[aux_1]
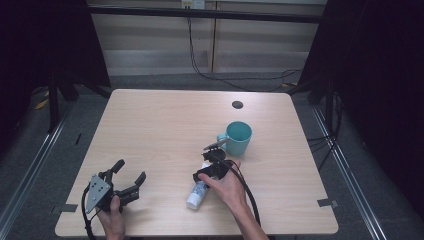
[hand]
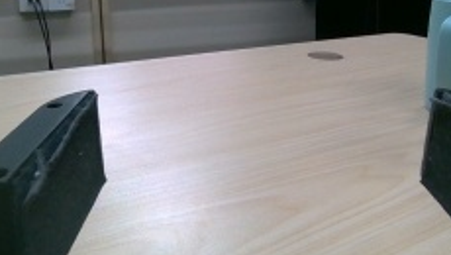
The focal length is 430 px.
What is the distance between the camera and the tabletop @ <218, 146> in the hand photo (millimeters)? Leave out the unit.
315
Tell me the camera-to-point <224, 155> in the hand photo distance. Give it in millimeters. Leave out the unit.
300
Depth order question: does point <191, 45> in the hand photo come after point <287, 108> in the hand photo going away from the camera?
yes
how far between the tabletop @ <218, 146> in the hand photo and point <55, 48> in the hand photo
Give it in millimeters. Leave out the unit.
1224
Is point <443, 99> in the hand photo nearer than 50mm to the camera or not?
no
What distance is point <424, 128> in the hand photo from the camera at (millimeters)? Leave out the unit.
350
